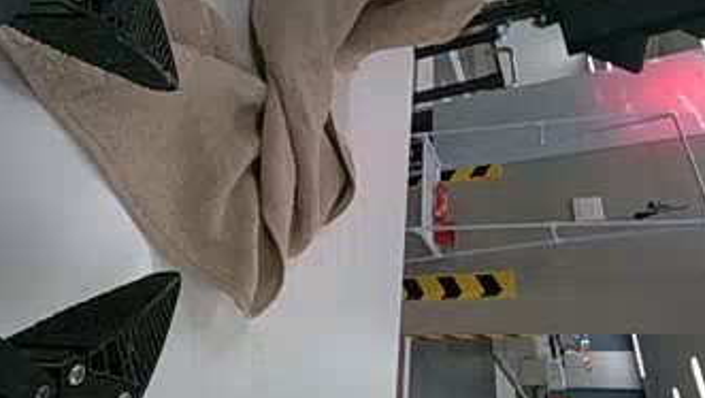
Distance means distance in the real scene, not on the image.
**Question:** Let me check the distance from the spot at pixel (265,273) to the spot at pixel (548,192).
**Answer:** roughly 2.19 metres

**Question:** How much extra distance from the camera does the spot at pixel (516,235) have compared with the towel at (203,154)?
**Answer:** It's 1.89 metres deeper.

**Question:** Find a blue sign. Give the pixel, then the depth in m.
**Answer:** I don't see a blue sign.

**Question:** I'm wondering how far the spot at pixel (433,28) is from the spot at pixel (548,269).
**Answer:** I'd say 1.89 metres.

